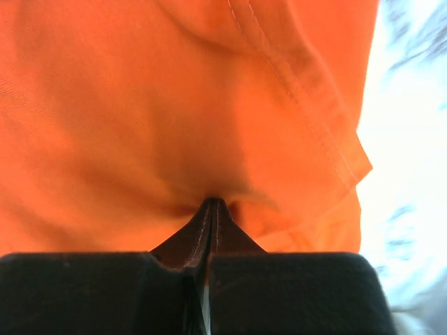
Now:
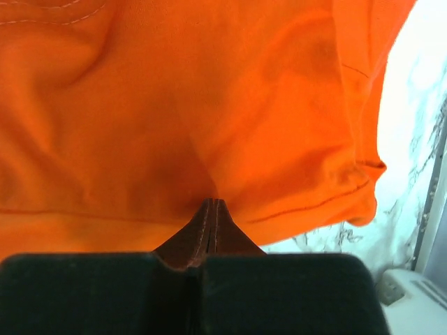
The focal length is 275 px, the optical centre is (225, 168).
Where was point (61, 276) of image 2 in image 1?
on the gripper
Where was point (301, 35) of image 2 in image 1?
out of view
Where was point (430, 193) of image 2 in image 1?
out of view
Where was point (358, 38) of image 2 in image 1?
out of view
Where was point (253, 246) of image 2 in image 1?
on the gripper
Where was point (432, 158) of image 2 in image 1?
out of view
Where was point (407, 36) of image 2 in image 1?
out of view
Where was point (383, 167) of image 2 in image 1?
out of view
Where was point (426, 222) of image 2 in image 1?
out of view
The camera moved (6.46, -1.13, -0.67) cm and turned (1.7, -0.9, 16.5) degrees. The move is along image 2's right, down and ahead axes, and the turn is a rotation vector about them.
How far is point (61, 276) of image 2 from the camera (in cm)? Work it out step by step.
Match in image 1: it moves with the camera, so can't triangulate
Depth ≈ 3.2 cm
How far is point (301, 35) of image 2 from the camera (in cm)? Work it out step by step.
Match in image 1: out of view, so can't triangulate
Depth ≈ 14.3 cm
